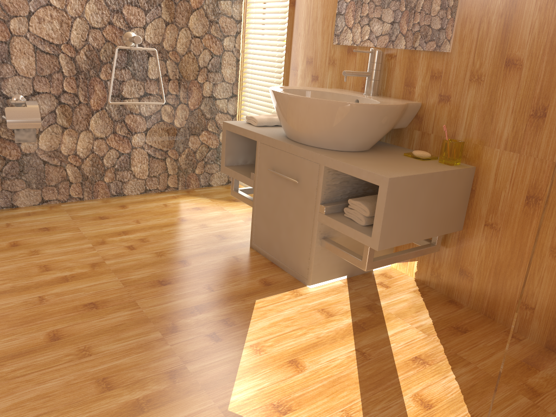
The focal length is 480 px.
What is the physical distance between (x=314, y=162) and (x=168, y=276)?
78 centimetres

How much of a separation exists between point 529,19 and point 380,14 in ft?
2.26

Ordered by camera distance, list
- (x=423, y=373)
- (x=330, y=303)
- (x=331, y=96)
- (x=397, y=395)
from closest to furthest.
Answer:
(x=397, y=395) < (x=423, y=373) < (x=330, y=303) < (x=331, y=96)

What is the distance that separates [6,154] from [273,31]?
1630 millimetres

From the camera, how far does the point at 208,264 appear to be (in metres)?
2.17

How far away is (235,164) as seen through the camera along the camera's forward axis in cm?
254

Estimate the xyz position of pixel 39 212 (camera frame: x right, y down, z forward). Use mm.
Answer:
(-1297, 19, 2618)

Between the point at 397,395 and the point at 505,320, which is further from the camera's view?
the point at 505,320

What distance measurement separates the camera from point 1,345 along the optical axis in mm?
1511

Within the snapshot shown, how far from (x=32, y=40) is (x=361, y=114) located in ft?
5.69

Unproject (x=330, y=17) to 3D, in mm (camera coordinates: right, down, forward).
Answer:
(268, -968, 2436)

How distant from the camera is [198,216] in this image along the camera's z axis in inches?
108

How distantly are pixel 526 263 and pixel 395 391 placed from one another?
0.73 meters

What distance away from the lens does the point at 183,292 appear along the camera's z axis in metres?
1.91

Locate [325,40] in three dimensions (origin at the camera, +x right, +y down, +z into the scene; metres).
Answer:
(0.25, -0.87, 2.49)

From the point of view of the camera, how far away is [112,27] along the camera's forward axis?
262 centimetres

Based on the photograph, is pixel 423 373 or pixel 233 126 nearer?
pixel 423 373

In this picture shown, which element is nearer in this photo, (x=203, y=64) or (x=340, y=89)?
(x=340, y=89)

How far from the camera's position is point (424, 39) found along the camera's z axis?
1.99m

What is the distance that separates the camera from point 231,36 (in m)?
3.04

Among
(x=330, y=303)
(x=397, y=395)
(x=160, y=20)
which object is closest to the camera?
(x=397, y=395)

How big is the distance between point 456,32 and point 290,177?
0.87 metres

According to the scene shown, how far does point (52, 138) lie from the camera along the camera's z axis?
8.59ft
